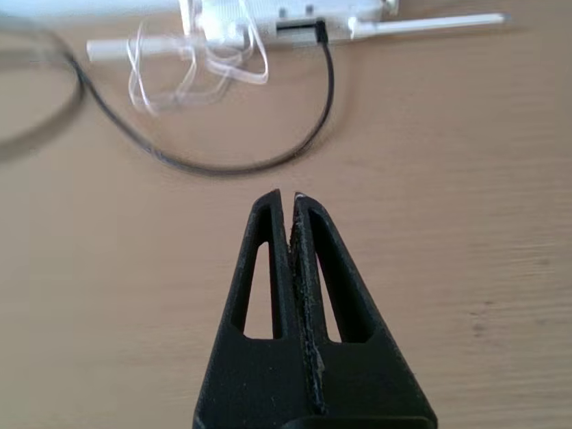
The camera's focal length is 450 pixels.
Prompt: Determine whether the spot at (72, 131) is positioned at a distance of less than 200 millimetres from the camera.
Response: No.

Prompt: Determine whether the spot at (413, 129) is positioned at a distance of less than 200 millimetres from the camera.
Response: No.

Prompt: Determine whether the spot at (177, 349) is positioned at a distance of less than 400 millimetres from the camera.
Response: Yes.

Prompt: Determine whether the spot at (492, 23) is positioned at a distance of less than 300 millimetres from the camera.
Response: No.

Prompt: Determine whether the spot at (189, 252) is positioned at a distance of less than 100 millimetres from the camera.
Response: No.

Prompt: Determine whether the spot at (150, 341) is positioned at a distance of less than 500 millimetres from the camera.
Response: Yes.

